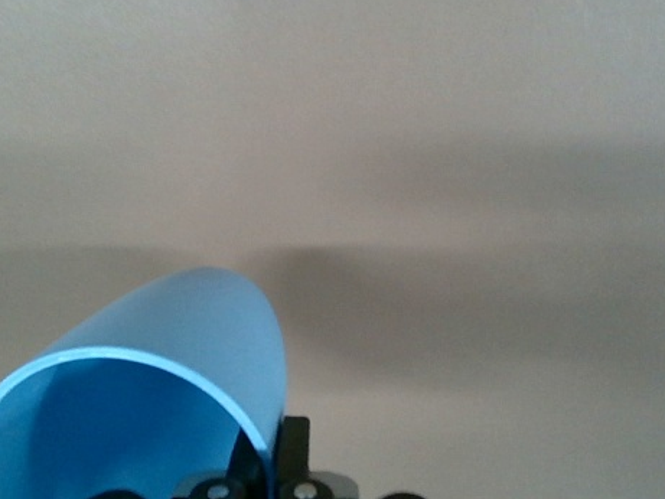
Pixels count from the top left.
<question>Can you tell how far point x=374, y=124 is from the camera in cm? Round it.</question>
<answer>Roughly 28 centimetres.</answer>
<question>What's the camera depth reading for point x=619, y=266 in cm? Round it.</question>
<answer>Roughly 30 centimetres.</answer>
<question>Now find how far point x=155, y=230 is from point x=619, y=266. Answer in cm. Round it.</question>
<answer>Roughly 25 centimetres.</answer>
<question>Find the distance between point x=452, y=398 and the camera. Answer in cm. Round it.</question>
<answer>Roughly 33 centimetres.</answer>
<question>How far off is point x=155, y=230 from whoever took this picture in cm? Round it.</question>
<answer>Roughly 29 centimetres.</answer>
